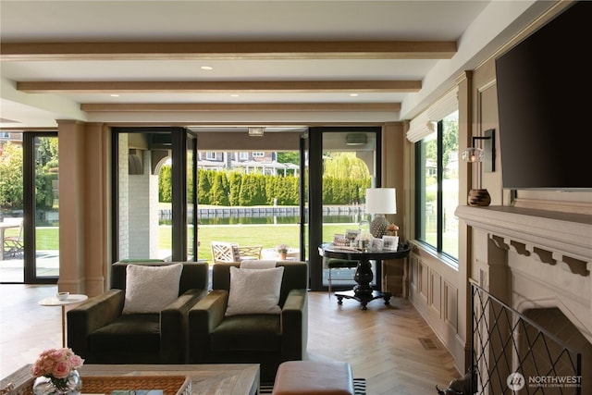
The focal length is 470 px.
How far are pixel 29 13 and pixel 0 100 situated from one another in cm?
228

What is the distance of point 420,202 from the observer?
244 inches

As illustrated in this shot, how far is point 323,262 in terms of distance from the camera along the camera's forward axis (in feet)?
22.6

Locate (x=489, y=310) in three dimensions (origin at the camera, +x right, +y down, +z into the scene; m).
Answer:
(1.25, 0.73, 3.03)

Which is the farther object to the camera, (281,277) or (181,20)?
(281,277)

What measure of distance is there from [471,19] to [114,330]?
3.44 m

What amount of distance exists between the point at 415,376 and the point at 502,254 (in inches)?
55.3

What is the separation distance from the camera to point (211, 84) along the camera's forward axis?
4.91 m

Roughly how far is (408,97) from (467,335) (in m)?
3.00

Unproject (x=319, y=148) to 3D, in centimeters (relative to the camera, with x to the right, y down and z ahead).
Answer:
(34, -71, 681)

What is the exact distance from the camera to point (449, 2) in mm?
2840

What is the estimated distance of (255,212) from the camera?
41.1ft

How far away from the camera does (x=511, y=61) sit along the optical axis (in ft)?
7.98

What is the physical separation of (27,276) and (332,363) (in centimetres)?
624

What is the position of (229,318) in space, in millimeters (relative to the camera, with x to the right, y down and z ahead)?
(-547, 1002, 3885)

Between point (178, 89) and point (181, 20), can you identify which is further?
point (178, 89)

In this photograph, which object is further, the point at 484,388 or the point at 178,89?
the point at 178,89

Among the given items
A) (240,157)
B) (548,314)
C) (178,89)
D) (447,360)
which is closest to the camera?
(548,314)

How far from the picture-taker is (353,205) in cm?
691

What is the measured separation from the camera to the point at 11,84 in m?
4.81

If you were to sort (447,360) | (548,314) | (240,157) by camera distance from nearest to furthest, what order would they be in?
1. (548,314)
2. (447,360)
3. (240,157)

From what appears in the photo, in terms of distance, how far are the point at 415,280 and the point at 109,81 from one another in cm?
429

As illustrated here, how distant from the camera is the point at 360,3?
2.84 metres
